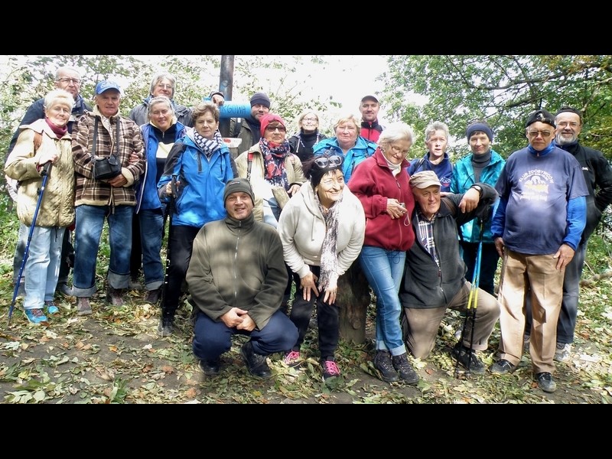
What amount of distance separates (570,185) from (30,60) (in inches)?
389

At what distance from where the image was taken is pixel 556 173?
3.96m

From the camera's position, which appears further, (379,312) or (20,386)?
(379,312)

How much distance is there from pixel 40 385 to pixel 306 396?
2173mm

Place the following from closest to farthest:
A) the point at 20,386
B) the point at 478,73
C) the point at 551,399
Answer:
the point at 20,386
the point at 551,399
the point at 478,73

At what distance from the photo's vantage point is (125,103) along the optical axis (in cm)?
888

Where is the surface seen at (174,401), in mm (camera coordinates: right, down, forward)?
(-1069, 1400, 3342)

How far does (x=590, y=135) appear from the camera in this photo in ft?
25.2

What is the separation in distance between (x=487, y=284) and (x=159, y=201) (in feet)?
13.5

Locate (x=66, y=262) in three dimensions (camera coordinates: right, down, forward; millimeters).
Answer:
(-2922, 397, 5012)

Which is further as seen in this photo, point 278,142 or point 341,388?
point 278,142

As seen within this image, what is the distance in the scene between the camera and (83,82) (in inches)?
360

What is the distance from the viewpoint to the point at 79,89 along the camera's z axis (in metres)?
5.00

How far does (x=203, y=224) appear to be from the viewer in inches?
166

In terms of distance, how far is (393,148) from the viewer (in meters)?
3.85

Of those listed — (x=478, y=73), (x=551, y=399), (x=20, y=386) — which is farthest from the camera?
(x=478, y=73)

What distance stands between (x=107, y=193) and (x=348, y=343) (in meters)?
3.12

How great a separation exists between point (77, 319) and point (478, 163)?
4.91 metres

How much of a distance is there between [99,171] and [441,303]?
3817 mm

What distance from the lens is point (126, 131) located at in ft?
15.1

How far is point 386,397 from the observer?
12.0 feet

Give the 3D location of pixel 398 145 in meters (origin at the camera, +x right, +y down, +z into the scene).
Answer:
(0.86, -0.78, 3.83)
